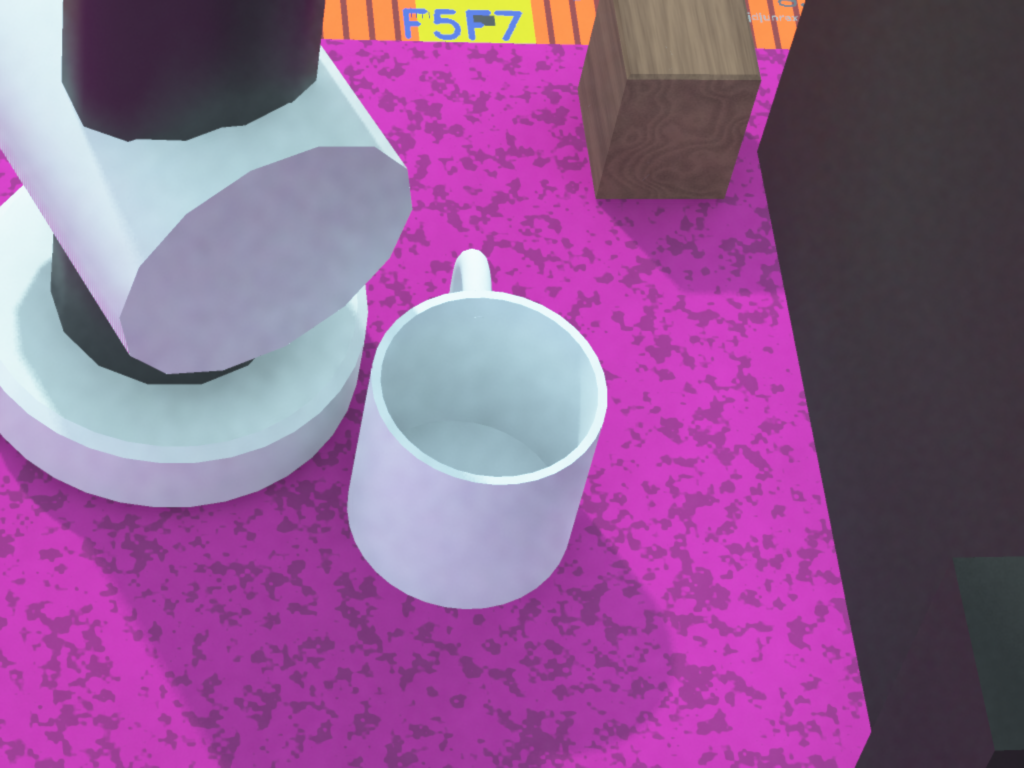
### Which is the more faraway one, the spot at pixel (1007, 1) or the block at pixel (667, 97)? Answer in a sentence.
It's the block at pixel (667, 97).

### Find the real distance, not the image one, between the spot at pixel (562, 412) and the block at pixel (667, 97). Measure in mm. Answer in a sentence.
I'd say 135 mm.

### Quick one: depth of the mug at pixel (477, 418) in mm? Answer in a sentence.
I'd say 1168 mm.

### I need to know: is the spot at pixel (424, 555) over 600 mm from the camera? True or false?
true

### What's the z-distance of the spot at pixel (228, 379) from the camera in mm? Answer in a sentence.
It's about 1128 mm away.

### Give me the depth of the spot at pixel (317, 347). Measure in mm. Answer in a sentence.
The spot at pixel (317, 347) sits about 1142 mm away.

